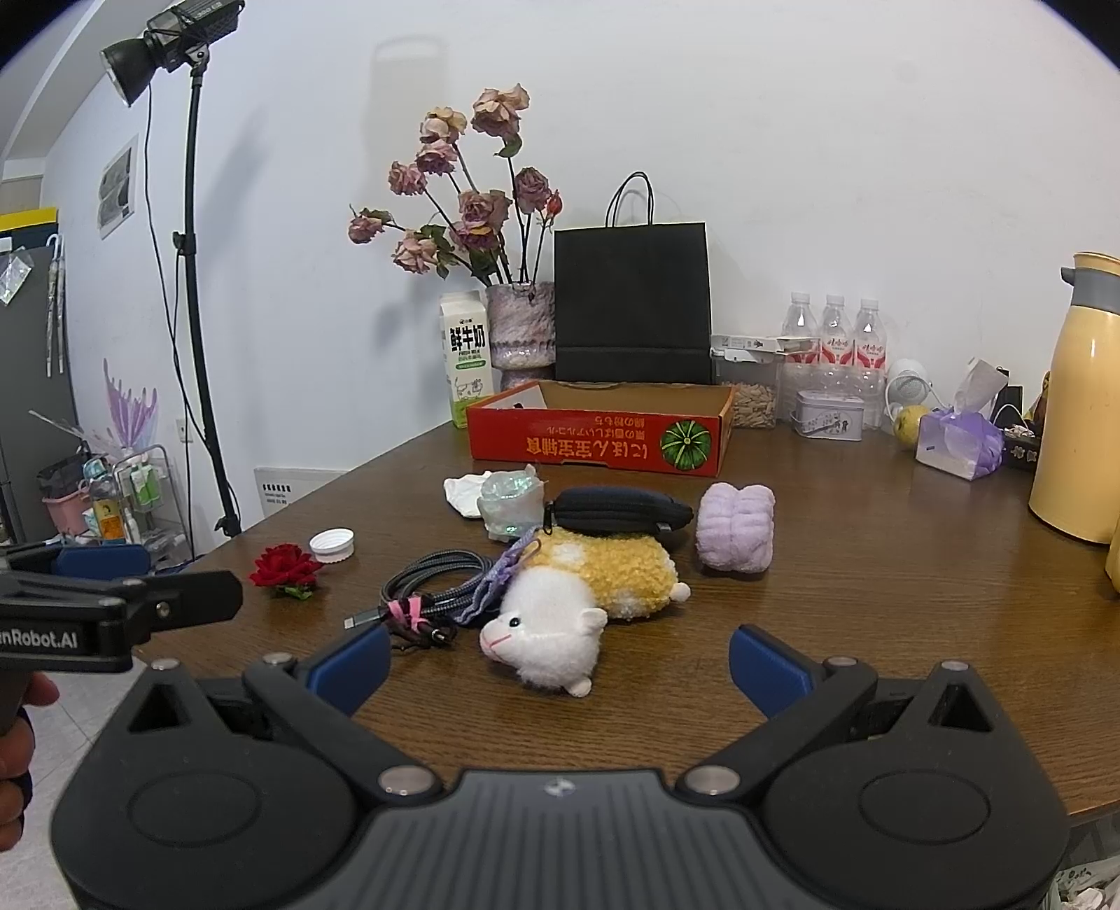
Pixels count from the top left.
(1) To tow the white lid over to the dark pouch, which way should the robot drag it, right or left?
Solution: Right.
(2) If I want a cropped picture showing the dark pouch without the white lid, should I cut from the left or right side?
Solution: Left.
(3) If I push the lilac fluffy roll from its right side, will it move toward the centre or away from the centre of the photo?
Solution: Toward the centre.
